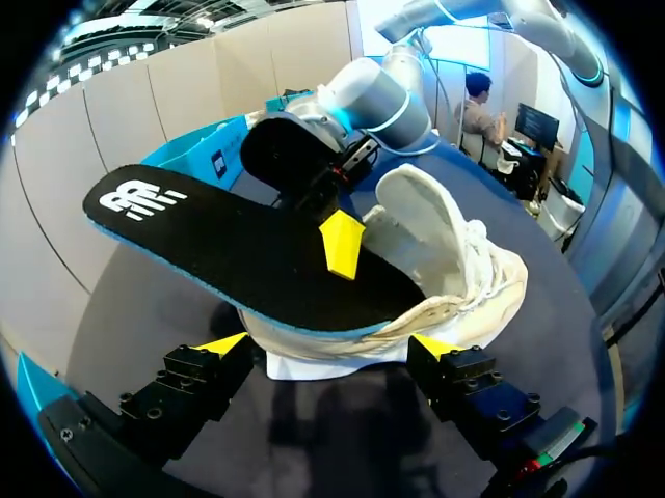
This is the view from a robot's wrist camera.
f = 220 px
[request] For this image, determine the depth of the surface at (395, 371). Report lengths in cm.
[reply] 17.3 cm.
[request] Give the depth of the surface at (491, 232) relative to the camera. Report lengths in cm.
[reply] 28.2 cm.
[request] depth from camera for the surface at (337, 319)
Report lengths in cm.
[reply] 11.0 cm.
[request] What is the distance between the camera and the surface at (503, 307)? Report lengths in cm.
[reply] 14.2 cm.
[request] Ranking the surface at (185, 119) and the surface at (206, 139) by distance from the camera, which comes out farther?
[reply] The surface at (185, 119).
